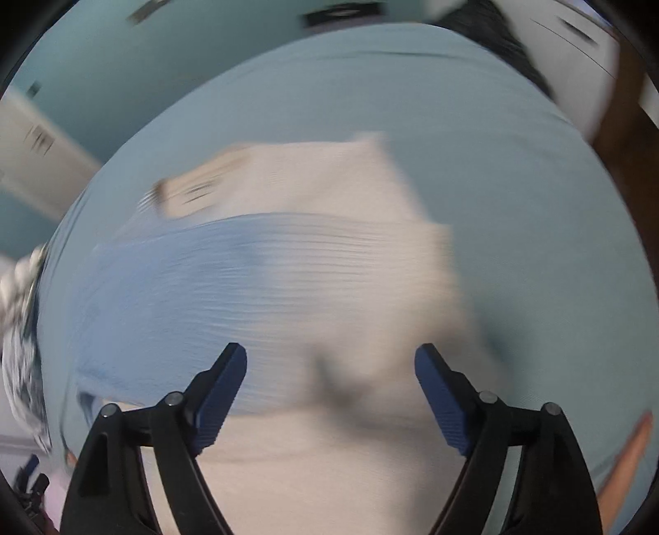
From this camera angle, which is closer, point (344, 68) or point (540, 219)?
point (540, 219)

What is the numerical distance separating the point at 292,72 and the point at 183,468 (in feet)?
1.277

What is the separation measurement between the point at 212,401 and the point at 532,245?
0.181m

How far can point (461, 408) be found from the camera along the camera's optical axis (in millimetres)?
65

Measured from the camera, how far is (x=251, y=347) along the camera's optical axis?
12.9 cm

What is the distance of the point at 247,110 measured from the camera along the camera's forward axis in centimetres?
22.8

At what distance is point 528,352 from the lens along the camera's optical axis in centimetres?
10.1

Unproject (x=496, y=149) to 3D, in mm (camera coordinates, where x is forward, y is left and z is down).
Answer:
(147, -128, -103)

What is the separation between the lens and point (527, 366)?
99 mm

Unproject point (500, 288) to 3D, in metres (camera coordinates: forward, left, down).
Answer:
(0.116, -0.091, 0.004)

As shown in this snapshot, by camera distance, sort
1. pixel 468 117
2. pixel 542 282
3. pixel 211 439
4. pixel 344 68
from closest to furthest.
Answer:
pixel 211 439 < pixel 542 282 < pixel 468 117 < pixel 344 68

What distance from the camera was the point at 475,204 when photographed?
13.5 cm

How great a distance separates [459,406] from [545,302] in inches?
3.78

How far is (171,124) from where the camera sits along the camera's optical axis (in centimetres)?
28.1

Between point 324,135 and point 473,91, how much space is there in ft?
0.578

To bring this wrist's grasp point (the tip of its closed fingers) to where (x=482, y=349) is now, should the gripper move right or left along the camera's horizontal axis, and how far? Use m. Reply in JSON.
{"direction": "right", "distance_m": 0.075}

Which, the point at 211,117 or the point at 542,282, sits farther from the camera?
the point at 211,117

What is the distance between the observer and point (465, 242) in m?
0.128

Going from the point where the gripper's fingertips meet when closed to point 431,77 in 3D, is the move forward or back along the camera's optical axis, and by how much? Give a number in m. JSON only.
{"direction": "forward", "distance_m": 0.068}

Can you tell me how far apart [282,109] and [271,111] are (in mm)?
13

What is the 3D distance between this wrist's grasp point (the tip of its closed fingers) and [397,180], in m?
0.110

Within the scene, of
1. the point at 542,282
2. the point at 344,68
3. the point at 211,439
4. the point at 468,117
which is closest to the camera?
the point at 211,439

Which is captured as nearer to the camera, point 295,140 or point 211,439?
point 211,439

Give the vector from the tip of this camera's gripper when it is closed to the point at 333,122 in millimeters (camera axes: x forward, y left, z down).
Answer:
(54, -1, -170)

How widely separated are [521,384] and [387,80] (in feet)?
0.952

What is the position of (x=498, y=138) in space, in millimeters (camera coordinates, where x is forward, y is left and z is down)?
(150, -137, -118)

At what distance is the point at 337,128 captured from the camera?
0.179 metres
